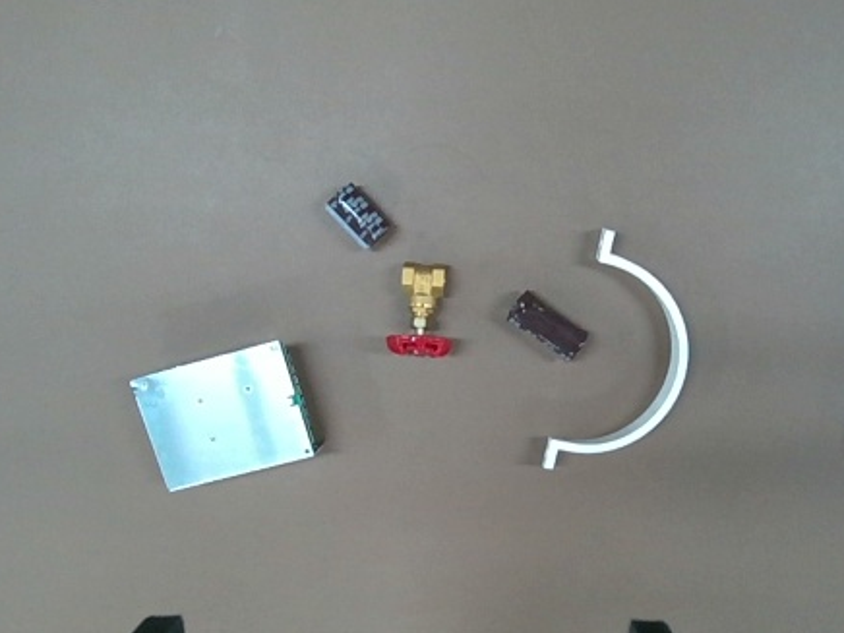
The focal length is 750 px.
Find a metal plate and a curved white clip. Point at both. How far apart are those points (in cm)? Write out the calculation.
Metal plate: pixel (225, 417), depth ≈ 60.7 cm
Curved white clip: pixel (676, 368), depth ≈ 59.9 cm
Gap in the image plane ≈ 36.5 cm
Depth gap = 60.7 − 59.9 = 0.8 cm
Total distance = √(gap in the image plane² + depth gap²) = √(36.5² + 0.8²) = 36.5 cm
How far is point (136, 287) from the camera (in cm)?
62.8
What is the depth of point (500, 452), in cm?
64.0
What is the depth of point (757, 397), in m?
0.62
